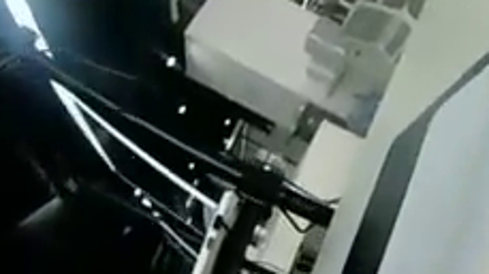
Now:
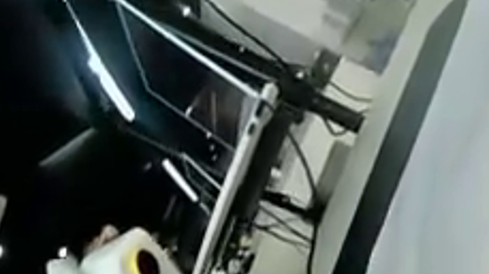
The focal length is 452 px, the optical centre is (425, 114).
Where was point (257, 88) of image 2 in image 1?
[212, 200]
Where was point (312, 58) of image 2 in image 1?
[297, 112]
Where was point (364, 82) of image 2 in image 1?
[341, 154]
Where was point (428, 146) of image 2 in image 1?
out of view
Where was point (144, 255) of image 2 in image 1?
out of view
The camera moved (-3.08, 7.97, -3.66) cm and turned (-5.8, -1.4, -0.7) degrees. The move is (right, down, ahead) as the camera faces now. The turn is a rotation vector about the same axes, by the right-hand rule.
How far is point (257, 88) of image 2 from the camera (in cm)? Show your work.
In image 1: (212, 200)
Lens distortion: too large to triangulate
Estimated depth ≈ 52.8 cm
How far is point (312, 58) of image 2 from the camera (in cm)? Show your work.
In image 1: (297, 112)
Lens distortion: small
Corrected for the turn = (297, 112) rotated by (5.8, 1.4, 0.7) degrees = (308, 65)
Shift in y = 65 - 58 = 7 px, too small to triangulate
Estimated depth ≈ 456.9 cm
